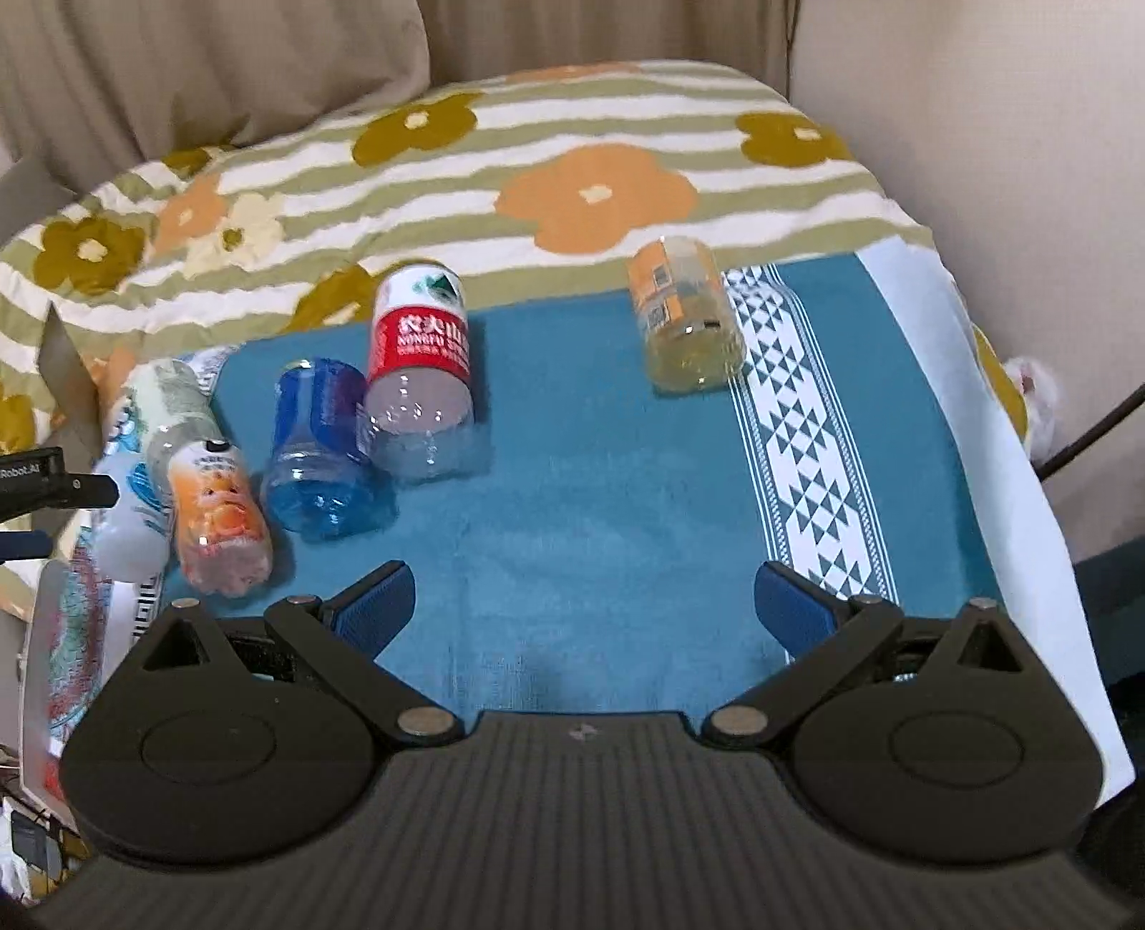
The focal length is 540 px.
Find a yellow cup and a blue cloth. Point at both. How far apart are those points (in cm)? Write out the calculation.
Yellow cup: at (684, 315), depth ≈ 27.8 cm
Blue cloth: at (573, 466), depth ≈ 30.1 cm
Difference across the image ≈ 10.1 cm
Depth difference = 30.1 − 27.8 = 2.3 cm
Total distance = √(difference across the image² + depth difference²) = √(10.1² + 2.3²) = 10.4 cm
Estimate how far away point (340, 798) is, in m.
0.041
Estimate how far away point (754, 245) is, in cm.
62.9
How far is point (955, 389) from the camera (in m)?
0.274
